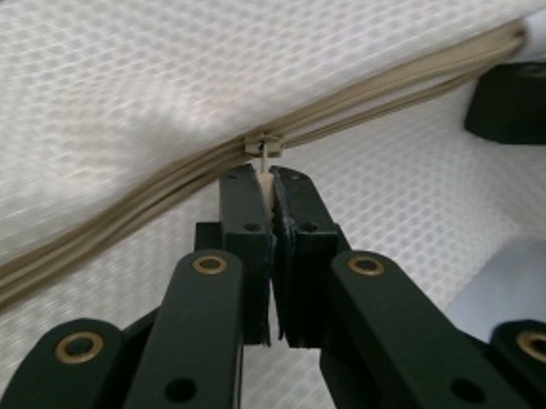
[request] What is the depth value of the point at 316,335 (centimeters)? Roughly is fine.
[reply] 8
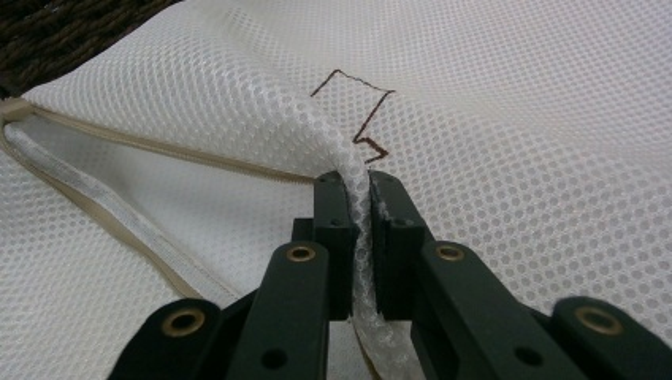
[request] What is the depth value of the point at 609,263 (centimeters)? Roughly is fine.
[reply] 9
